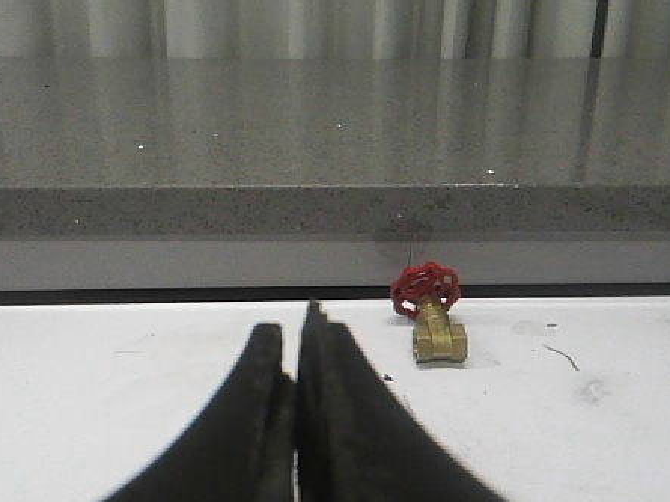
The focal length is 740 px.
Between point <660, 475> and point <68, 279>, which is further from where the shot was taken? point <68, 279>
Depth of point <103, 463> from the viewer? 40.3 cm
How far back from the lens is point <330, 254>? 58.0 cm
